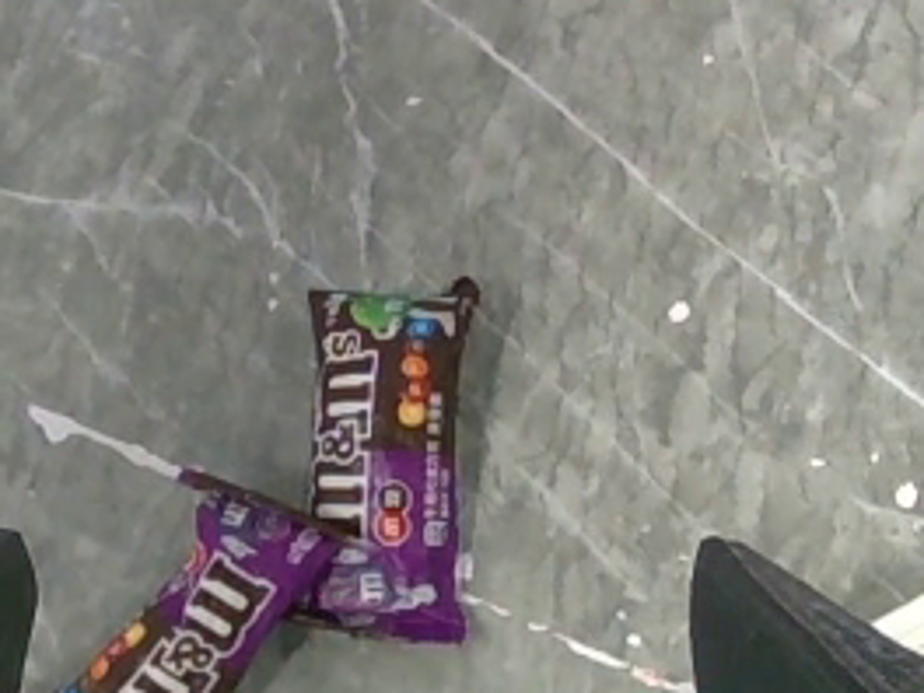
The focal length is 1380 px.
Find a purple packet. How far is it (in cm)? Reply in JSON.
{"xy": [386, 414], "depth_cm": 44.7}
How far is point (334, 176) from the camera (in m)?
0.511
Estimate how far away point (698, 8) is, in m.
0.499
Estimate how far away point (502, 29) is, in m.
0.515
